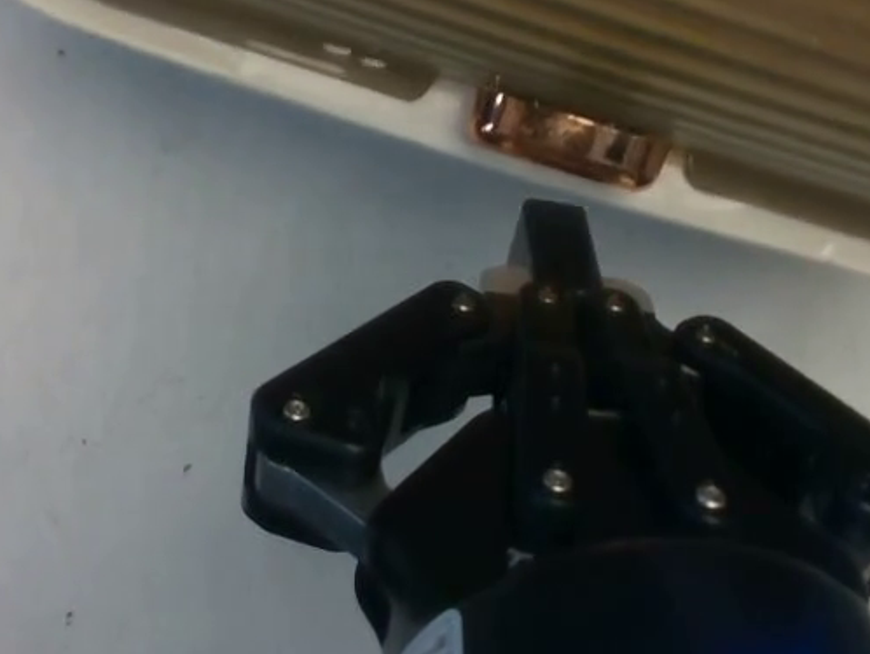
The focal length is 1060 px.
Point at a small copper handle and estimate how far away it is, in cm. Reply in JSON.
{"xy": [568, 139], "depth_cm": 23.6}
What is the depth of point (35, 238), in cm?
38.1
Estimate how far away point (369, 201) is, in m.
0.38
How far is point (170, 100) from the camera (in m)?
0.37
